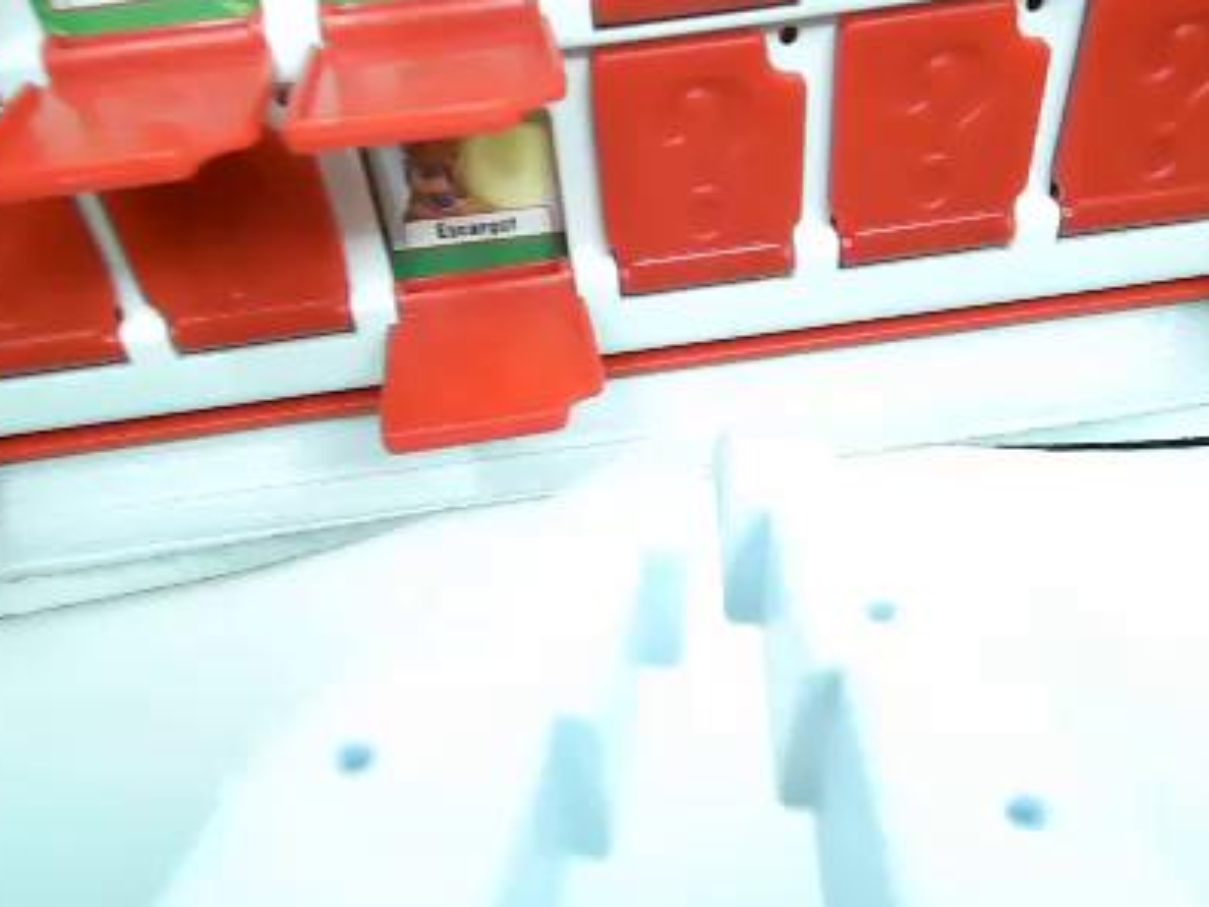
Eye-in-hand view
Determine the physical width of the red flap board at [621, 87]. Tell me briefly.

The width across the red flap board at [621, 87] works out to 2.8 cm.

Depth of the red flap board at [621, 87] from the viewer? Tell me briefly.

The range from the camera to the red flap board at [621, 87] is 13.3 cm.

